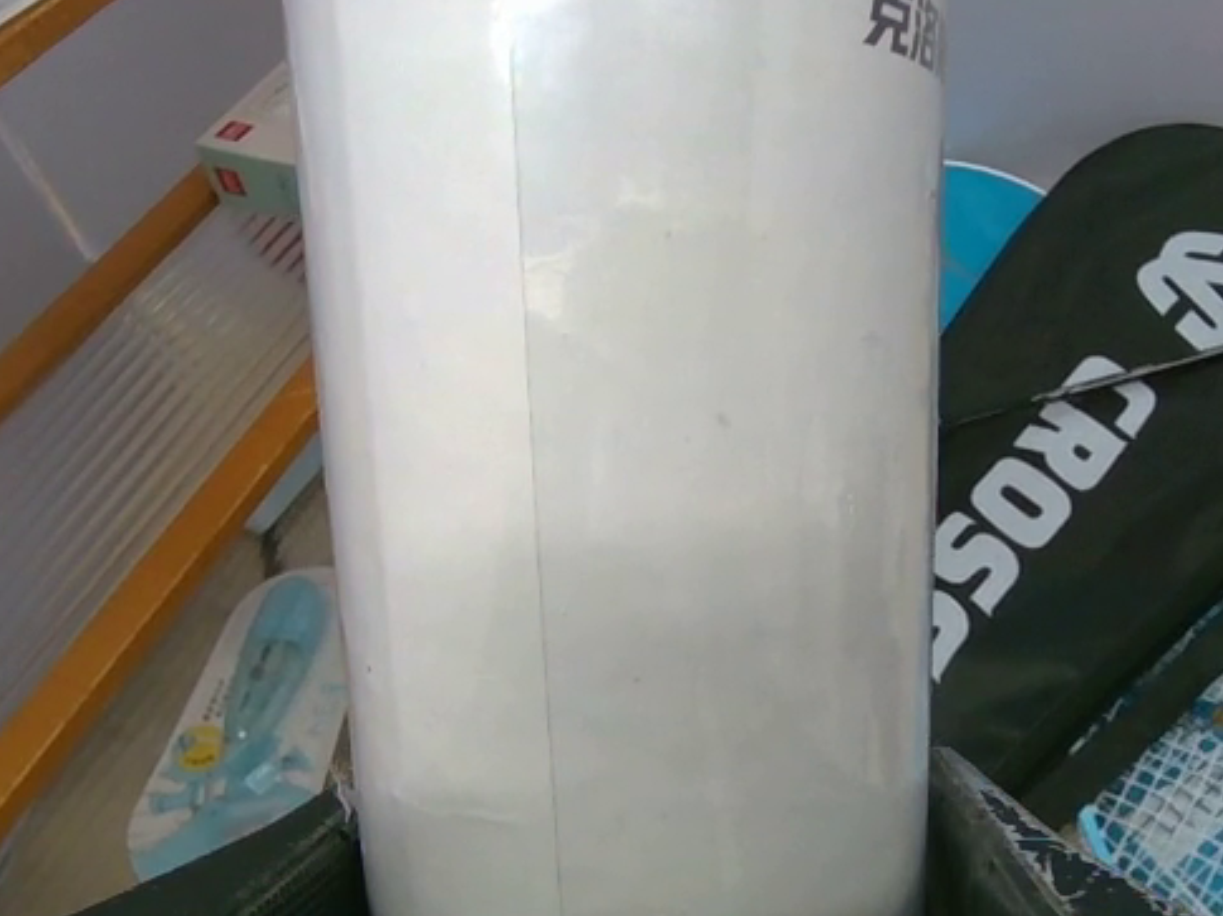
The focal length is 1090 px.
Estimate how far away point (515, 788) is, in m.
0.09
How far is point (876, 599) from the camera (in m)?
0.10
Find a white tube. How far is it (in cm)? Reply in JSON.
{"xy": [621, 147], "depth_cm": 7.9}
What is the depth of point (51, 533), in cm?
44.7
